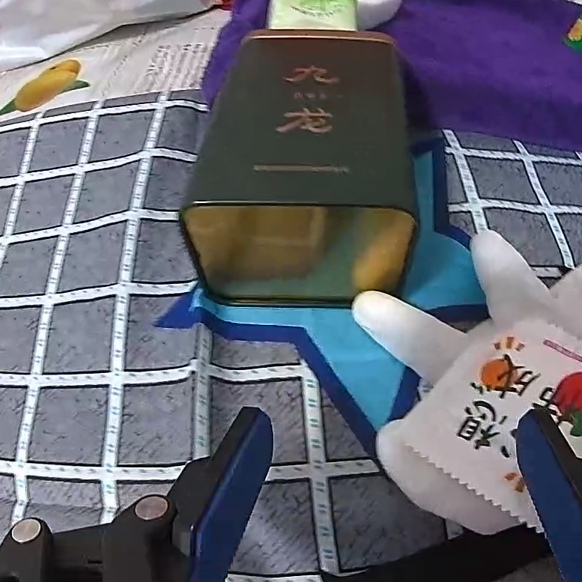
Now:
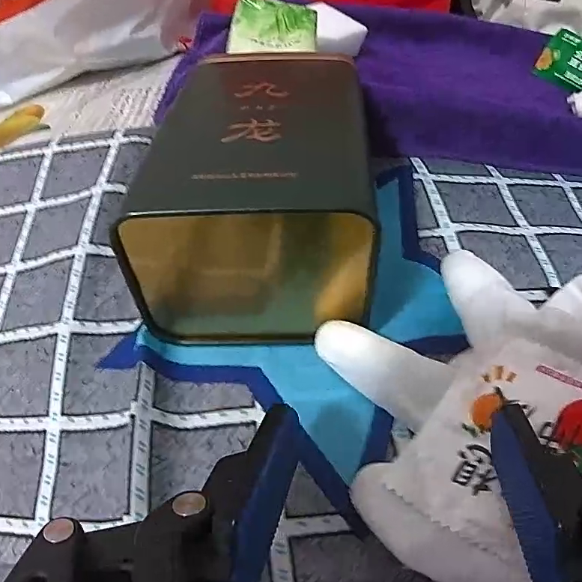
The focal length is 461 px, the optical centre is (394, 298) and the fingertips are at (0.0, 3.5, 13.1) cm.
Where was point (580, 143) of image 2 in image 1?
out of view
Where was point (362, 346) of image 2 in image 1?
[393, 314]
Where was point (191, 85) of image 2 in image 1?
[240, 61]
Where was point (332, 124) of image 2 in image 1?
[379, 115]
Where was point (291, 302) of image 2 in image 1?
[333, 270]
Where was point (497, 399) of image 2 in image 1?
[505, 364]
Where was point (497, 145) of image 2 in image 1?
[527, 123]
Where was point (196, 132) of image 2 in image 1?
[252, 119]
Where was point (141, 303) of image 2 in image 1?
[199, 270]
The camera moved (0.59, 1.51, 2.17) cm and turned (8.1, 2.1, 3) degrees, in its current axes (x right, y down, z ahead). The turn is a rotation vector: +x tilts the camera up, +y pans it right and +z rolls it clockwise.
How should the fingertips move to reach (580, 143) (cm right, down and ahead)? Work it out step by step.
In image 1: out of view, so can't triangulate
Estimated depth ≈ 24.5 cm
Right of the camera ≈ 11.0 cm
Down from the camera ≈ -9.2 cm
From the fingertips = (right, down, depth) - fingertips = (11.0, -9.2, 24.5) - (0.0, 3.5, 13.1) = (11.0, -12.7, 11.4) cm
Would closing now pinch that exact spot? no
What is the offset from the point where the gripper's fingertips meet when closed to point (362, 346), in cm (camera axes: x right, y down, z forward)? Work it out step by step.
In image 1: (393, 314)
Lens distortion: small
Corrected for the turn = (393, 314) rotated by (-8.1, -2.1, -3) degrees = (379, 381)
Shift in y = 381 - 346 = 35 px
Pixels from centre = 381 - 298 = 83 px
Depth = (focal length · move down - pixels from centre · move ahead) / shift = (461 · 1.51 - 83 · 2.17) / 35 = (696.11 - 180.11) / 35 = 516 / 35 = 14.7 cm
Right of the camera = (x - centre x) · depth / focal length = (362 - 394) · 14.7 / 461 = -1.0 cm
Down from the camera = (y - centre y) · depth / focal length = (346 - 298) · 14.7 / 461 = 1.5 cm
From the fingertips = (right, down, depth) - fingertips = (-1.0, 1.5, 14.7) - (0.0, 3.5, 13.1) = (-1.0, -2.0, 1.6) cm
Would closing now pinch that exact spot? no
